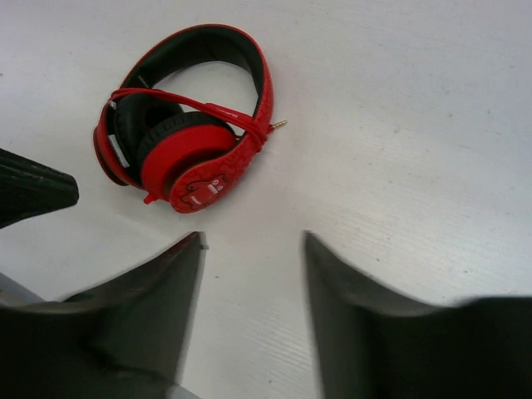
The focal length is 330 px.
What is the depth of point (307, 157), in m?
0.31
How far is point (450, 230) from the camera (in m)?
0.27
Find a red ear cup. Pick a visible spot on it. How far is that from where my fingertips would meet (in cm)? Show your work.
Where the fingertips would meet: pixel (252, 240), depth ≈ 14.9 cm
Red ear cup: pixel (189, 139), depth ≈ 24.6 cm
Forward = object depth − fingertip depth = 24.6 − 14.9 = 9.7 cm
Right of the fingertips ≈ -5.2 cm
Down from the fingertips ≈ -6.6 cm
Distance = √(forward² + right² + down²) = √(9.7² + (-5.2)² + (-6.6)²) = 12.8 cm
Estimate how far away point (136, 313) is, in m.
0.07
